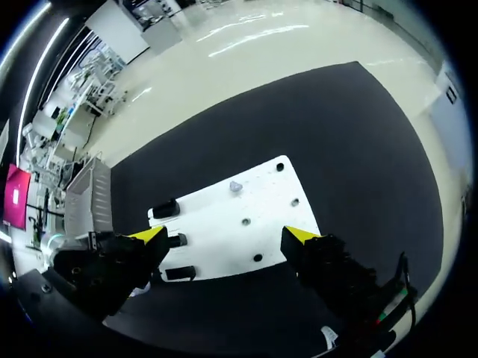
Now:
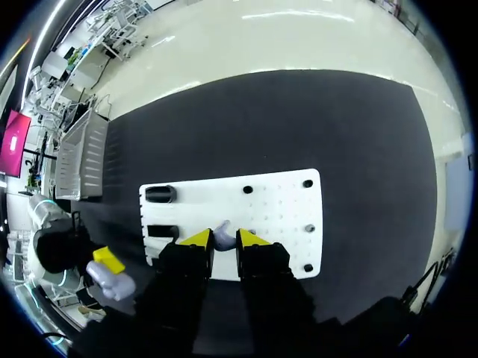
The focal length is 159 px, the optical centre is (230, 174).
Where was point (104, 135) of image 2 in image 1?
[108, 178]
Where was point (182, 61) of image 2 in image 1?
[163, 110]
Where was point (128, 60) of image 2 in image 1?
[113, 116]
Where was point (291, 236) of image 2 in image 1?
[283, 213]
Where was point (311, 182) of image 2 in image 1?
[282, 165]
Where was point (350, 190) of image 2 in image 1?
[321, 162]
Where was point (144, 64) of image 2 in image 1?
[128, 118]
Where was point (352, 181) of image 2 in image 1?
[320, 155]
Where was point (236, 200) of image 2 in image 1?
[227, 198]
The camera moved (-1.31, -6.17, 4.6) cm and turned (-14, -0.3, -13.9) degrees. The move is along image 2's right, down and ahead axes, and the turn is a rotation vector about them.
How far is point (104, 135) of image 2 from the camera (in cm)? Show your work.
In image 1: (108, 178)
Lens distortion: too large to triangulate
Depth by eye ≈ 32.7 cm
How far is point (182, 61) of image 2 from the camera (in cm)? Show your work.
In image 1: (163, 110)
Lens distortion: too large to triangulate
Depth by eye ≈ 137.0 cm
